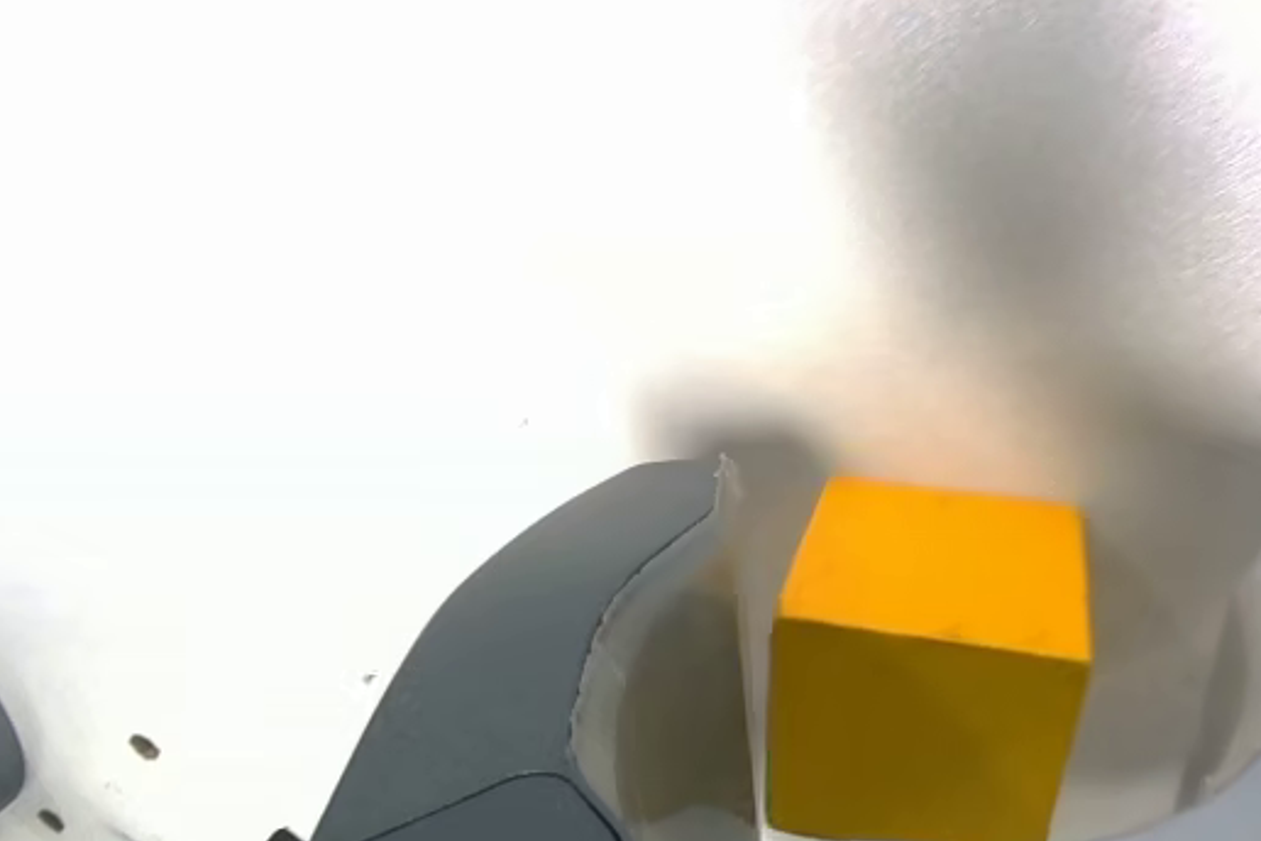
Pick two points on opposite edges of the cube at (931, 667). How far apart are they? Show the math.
Real span ≈ 3.9 cm
Edge pixels: (771, 651), (1087, 683)
Span in the image = sqrt((1087 - 771)^2 + (683 - 651)^2) = 318 px
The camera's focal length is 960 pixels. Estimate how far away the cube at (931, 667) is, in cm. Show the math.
Distance = focal length * real span / span in the image = 960 * 3.9 / 318 = 11.8 cm
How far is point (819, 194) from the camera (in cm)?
13.3
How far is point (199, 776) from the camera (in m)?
0.252
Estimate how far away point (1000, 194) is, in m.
0.127
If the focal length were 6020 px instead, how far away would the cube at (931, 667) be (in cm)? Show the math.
Distance = focal length * real span / span in the image = 6020 * 3.9 / 318 = 73.8 cm
